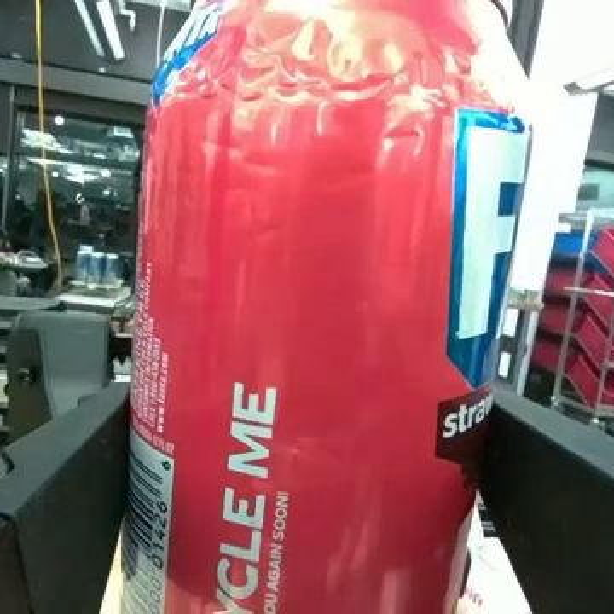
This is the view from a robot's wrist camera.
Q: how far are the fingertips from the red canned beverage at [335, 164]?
The separation between the fingertips and the red canned beverage at [335, 164] measures 5.4 cm.
